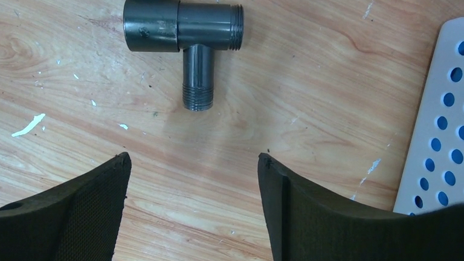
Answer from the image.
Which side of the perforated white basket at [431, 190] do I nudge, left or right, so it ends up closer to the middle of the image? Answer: right
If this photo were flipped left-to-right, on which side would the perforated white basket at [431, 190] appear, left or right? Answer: left
